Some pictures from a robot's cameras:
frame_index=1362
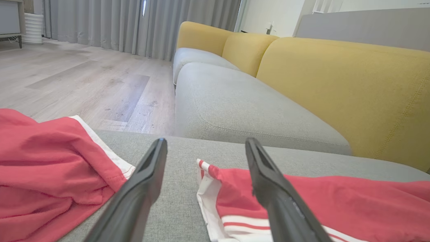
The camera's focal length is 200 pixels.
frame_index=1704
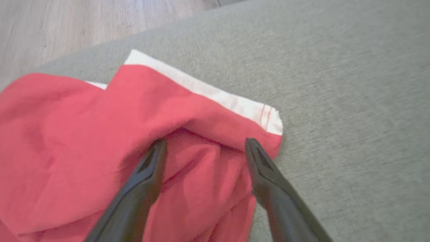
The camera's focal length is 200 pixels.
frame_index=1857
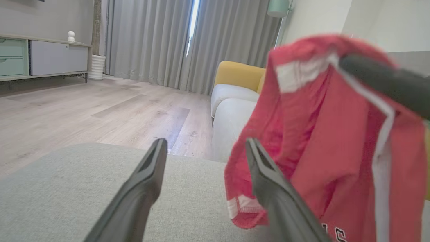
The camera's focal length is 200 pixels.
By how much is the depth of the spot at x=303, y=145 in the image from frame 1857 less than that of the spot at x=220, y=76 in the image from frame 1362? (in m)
0.88
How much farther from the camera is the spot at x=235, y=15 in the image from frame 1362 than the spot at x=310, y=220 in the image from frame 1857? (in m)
3.31
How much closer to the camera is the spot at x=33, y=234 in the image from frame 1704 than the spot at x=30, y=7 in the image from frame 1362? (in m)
2.15
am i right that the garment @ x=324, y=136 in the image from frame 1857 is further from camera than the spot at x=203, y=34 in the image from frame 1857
nope
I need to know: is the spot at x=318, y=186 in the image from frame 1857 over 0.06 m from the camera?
yep
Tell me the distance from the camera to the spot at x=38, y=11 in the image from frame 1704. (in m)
0.85
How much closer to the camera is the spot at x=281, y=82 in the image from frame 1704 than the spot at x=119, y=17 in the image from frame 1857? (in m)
3.19
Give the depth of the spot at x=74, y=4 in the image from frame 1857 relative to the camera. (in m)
2.52
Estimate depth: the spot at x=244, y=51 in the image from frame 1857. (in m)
3.57
